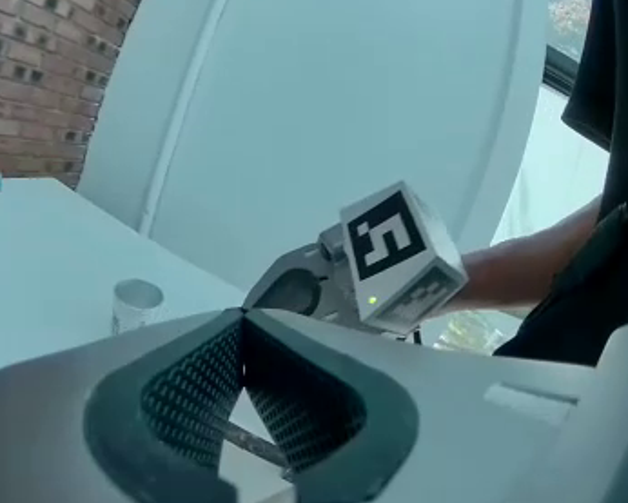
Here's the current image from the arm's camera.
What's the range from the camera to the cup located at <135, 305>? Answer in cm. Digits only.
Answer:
37.0
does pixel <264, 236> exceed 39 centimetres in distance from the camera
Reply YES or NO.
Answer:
YES
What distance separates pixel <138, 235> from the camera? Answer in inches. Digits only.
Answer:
26.1
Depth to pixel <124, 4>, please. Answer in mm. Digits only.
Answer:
581
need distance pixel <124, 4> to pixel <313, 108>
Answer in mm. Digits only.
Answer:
868
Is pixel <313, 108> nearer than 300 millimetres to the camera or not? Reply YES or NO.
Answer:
NO
